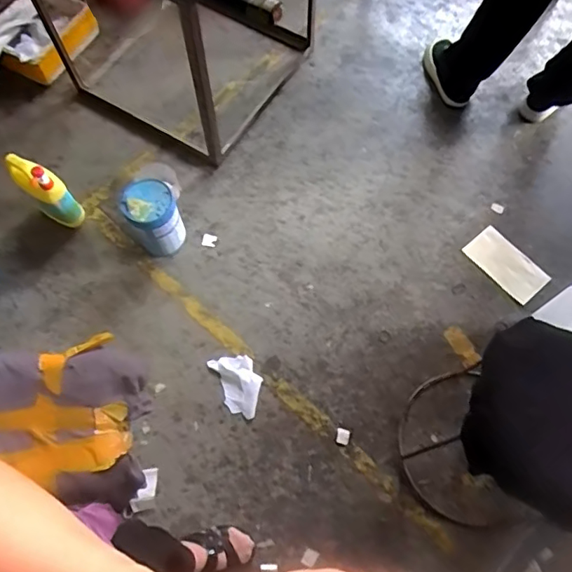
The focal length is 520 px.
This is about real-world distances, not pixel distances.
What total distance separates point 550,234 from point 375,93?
25.25 inches

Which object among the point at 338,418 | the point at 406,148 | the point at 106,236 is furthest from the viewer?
the point at 406,148

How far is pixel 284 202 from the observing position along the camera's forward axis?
56.45 inches

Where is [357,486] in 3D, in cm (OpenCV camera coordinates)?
(15.8, 44.6, 114.6)

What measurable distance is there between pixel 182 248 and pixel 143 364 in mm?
460

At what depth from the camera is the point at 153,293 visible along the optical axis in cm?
132.7

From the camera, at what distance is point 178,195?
1383mm

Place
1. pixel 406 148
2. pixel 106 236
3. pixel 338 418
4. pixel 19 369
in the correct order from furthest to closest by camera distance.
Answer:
1. pixel 406 148
2. pixel 106 236
3. pixel 338 418
4. pixel 19 369

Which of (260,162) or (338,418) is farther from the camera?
(260,162)

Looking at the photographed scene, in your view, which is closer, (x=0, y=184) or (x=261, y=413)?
(x=261, y=413)

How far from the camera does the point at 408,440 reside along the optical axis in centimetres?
119.5

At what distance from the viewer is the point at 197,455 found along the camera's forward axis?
1178mm

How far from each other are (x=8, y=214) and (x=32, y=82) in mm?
372

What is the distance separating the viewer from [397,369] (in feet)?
4.160

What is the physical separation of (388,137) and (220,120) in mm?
490

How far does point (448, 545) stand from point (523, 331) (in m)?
0.549

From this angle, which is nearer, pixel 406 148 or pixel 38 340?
pixel 38 340

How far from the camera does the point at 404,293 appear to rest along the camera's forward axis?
132.4 cm

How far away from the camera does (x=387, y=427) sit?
3.970 feet

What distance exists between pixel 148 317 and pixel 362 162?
71.9cm

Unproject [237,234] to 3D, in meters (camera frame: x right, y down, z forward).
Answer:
(-0.131, -0.138, 1.388)

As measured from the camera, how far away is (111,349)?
971mm

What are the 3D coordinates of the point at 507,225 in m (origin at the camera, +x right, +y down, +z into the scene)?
(0.577, -0.158, 1.356)
